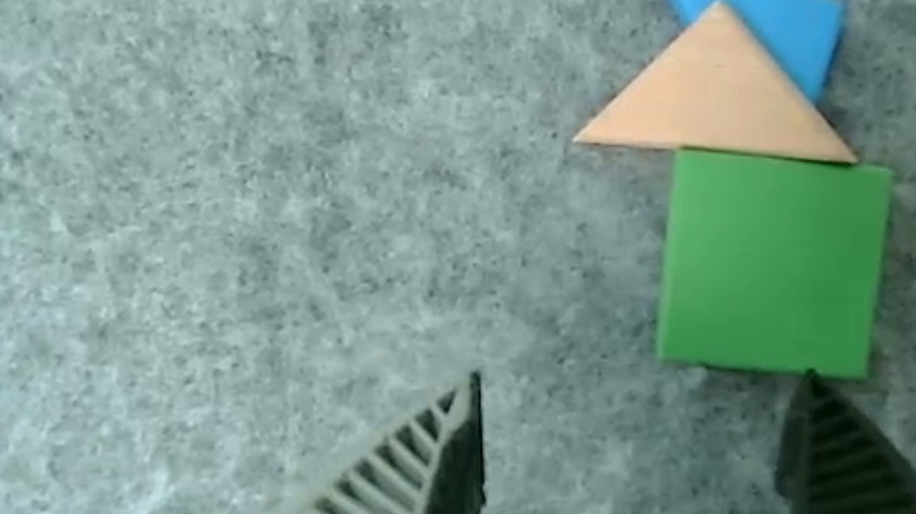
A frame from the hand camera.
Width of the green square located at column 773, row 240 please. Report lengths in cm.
3.2 cm.
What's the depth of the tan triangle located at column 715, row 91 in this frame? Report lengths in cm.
12.6 cm.
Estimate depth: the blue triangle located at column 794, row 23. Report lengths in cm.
13.4 cm.
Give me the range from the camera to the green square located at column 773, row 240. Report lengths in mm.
126 mm.
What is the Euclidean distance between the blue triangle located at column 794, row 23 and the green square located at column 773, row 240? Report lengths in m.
0.036 m.
